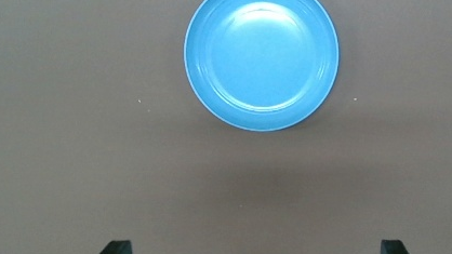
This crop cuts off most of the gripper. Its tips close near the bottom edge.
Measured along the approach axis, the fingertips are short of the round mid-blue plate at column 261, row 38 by 395 mm.
